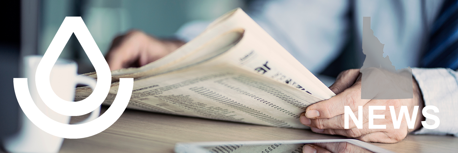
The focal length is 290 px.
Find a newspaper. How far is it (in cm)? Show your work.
Pixel: (225, 78)
Endpoints: (77, 89), (331, 91)
Span in pixels = √((331 − 77)² + (91 − 89)²) = 254 px
True span ≈ 33.0 cm
Depth = focal length × true span / span in pixels = 290 × 33.0 / 254 = 37.7 cm
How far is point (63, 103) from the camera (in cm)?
32.4
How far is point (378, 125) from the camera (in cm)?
46.3
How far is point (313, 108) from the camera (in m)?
0.433
